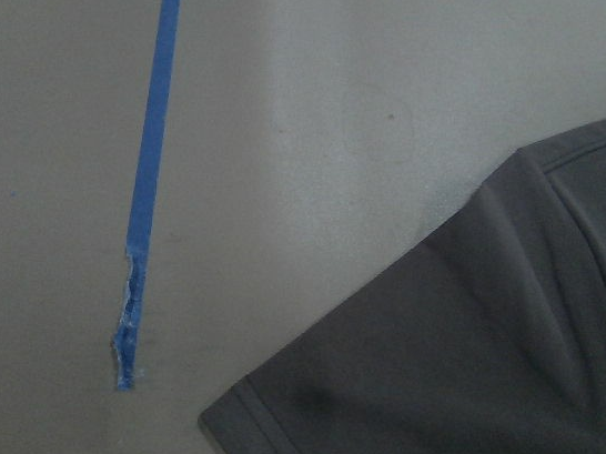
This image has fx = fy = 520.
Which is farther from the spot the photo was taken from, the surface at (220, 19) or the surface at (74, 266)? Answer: the surface at (220, 19)
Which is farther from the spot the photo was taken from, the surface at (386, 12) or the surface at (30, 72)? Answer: the surface at (386, 12)
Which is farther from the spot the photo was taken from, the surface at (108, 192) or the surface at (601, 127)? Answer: the surface at (601, 127)
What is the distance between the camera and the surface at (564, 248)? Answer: 26.1 cm
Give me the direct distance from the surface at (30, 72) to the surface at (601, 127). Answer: 30.8 cm
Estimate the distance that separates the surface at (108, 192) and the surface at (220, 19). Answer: 11.9 cm
